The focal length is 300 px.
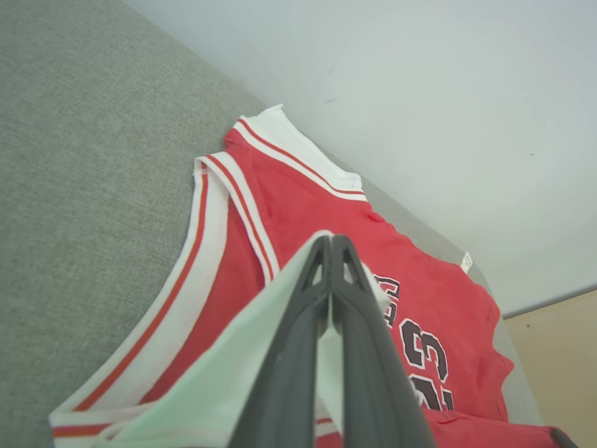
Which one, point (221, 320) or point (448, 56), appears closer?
point (221, 320)

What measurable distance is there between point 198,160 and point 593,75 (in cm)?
64.0

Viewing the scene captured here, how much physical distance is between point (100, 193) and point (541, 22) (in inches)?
22.64

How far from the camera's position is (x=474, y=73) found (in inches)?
17.53

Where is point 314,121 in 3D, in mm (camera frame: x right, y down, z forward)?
(28, -172, 506)

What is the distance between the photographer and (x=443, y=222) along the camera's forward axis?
70.6 cm

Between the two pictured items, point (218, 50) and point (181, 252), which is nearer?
point (181, 252)

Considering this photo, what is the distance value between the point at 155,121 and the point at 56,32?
7.6cm

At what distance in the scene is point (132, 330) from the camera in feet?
0.45

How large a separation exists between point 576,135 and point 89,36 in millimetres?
760

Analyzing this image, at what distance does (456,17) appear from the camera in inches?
15.35

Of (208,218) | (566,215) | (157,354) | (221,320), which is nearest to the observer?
(157,354)

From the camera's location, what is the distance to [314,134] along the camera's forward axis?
20.56 inches

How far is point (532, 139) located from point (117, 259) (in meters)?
0.69

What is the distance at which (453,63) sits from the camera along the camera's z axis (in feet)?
1.43

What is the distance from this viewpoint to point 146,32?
0.26 meters

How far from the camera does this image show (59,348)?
0.12m

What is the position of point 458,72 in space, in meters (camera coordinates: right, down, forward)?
(0.247, -0.237, 0.444)

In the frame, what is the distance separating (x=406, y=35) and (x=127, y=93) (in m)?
0.38

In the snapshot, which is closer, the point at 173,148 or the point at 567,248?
the point at 173,148

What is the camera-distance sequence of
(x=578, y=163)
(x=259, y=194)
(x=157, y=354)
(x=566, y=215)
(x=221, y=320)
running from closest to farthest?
1. (x=157, y=354)
2. (x=221, y=320)
3. (x=259, y=194)
4. (x=578, y=163)
5. (x=566, y=215)

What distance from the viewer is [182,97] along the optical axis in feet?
0.80

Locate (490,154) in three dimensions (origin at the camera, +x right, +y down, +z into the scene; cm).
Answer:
(38.0, -13.9, 55.8)
